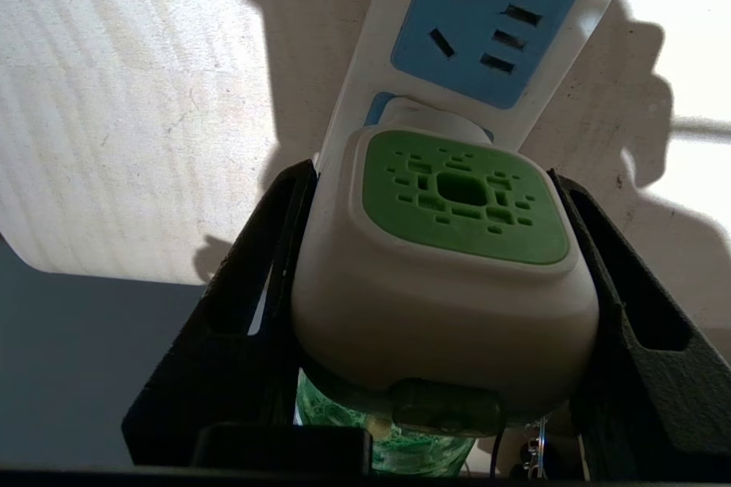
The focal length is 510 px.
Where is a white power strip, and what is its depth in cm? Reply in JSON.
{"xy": [437, 30], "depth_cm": 12.1}
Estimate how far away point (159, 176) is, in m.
0.21
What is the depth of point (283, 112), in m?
0.18
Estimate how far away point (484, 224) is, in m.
0.08
